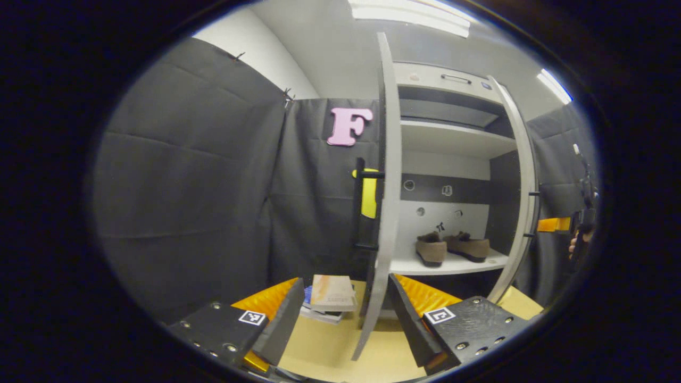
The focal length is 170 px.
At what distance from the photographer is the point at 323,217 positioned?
1.056 m

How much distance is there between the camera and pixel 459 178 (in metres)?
0.600

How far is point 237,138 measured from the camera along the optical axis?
29.15 inches

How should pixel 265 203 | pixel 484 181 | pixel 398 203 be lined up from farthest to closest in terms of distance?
pixel 265 203 → pixel 484 181 → pixel 398 203

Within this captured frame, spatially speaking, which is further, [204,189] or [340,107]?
[340,107]

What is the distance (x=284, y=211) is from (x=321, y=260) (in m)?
0.435

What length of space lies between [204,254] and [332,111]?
1299 millimetres

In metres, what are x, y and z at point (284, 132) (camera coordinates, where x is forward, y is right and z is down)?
(1.101, -0.406, -0.497)

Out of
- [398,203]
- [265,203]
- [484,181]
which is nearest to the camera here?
[398,203]

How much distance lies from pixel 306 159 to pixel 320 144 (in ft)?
0.504

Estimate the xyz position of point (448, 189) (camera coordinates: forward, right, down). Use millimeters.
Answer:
(615, 453, -22)

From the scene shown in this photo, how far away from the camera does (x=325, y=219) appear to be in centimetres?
105.3

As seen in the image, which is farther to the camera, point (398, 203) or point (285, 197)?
point (285, 197)

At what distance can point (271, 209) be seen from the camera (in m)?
1.068

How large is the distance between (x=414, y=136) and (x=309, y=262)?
3.385 ft

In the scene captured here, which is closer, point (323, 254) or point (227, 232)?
point (227, 232)

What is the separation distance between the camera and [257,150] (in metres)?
0.918

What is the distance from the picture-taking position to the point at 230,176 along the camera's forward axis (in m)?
0.736

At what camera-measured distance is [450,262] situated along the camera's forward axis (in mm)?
422

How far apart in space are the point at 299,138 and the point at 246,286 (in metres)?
1.177

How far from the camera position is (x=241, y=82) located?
0.642m

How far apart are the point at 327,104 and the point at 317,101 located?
91 mm

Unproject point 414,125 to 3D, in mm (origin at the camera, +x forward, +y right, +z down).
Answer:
(397, 201, -211)
